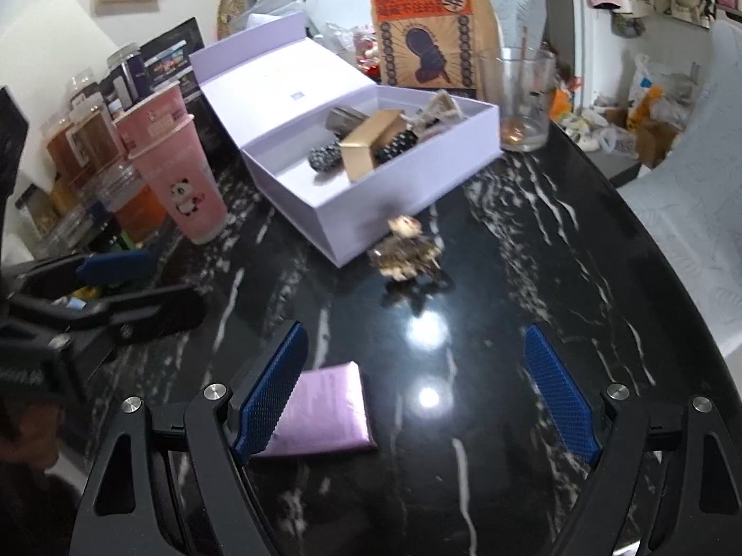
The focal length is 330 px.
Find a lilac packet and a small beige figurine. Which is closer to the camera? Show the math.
Lilac packet: at (324, 418), depth ≈ 14.9 cm
Small beige figurine: at (407, 253), depth ≈ 22.5 cm
Compare the depths: 14.9 < 22.5
Answer: lilac packet
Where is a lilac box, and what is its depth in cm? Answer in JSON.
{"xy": [271, 83], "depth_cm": 42.3}
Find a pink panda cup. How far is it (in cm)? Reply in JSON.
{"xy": [174, 167], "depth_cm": 25.4}
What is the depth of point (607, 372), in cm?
15.5
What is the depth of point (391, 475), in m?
0.14
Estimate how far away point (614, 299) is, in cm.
19.0
